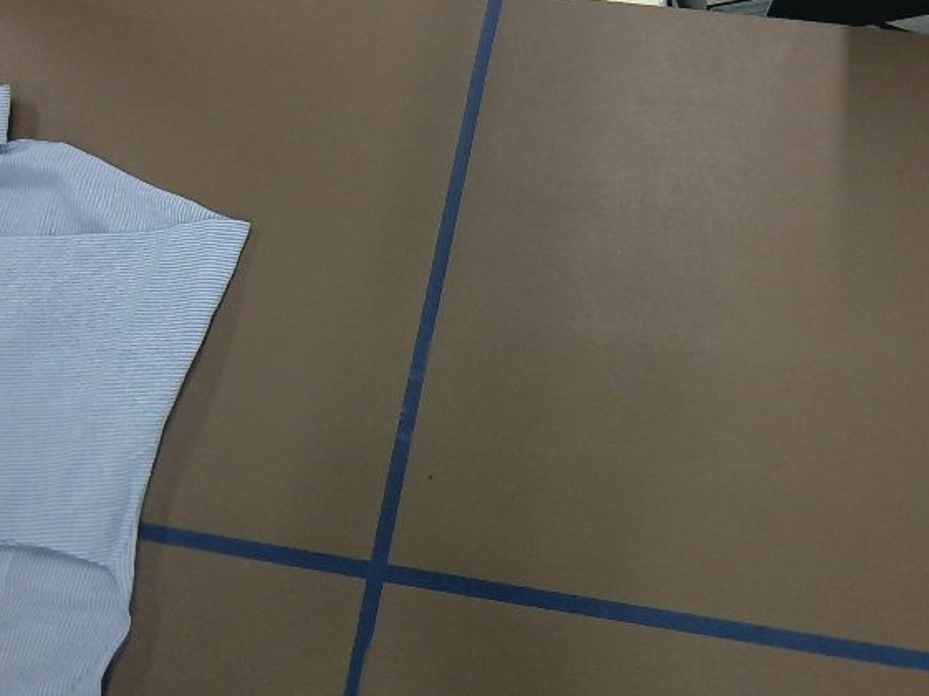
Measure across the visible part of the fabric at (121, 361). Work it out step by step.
True span ≈ 29.6 cm
Edges: (121, 173), (121, 642)
Span in pixels = 642 - 173 = 469 px
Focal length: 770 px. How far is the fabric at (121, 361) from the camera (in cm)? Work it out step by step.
Depth = focal length · true span / span in pixels = 770 · 29.6 / 469 = 48.6 cm
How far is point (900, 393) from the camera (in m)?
0.461
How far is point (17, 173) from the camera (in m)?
0.517
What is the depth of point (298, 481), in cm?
45.9
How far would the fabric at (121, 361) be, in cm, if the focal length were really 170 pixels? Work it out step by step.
Depth = focal length · true span / span in pixels = 170 · 29.6 / 469 = 10.7 cm
